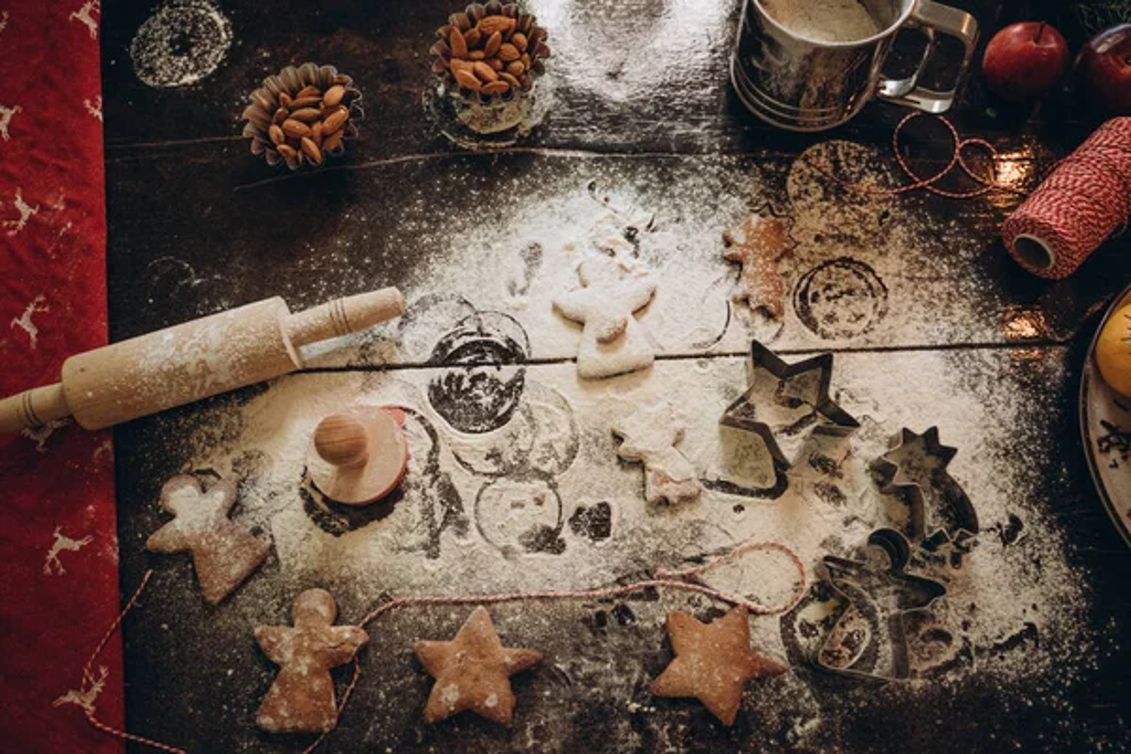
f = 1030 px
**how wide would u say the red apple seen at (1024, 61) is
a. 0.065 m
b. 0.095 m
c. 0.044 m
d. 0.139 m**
a. 0.065 m

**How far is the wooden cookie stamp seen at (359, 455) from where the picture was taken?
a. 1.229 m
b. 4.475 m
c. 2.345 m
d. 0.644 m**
d. 0.644 m

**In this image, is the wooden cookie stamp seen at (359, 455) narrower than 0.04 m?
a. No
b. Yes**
a. No

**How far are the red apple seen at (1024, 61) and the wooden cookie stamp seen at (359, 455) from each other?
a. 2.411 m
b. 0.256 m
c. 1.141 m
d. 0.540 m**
d. 0.540 m

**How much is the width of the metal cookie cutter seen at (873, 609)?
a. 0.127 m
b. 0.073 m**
b. 0.073 m

